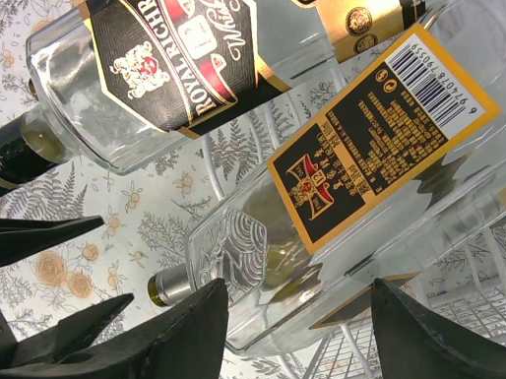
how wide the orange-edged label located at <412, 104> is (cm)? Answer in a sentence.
Width-wise, the orange-edged label located at <412, 104> comes in at 3.8 centimeters.
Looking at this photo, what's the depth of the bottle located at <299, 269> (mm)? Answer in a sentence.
Relative to the camera, the bottle located at <299, 269> sits at a depth of 141 millimeters.
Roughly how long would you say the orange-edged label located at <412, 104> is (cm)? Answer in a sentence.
Judging from the image, the orange-edged label located at <412, 104> is about 7.2 centimeters long.
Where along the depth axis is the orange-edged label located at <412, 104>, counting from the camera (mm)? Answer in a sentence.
The camera sees the orange-edged label located at <412, 104> at a depth of 123 millimeters.
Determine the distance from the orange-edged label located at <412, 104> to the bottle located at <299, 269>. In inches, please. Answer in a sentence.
distance from the orange-edged label located at <412, 104> to the bottle located at <299, 269> is roughly 2.7 inches
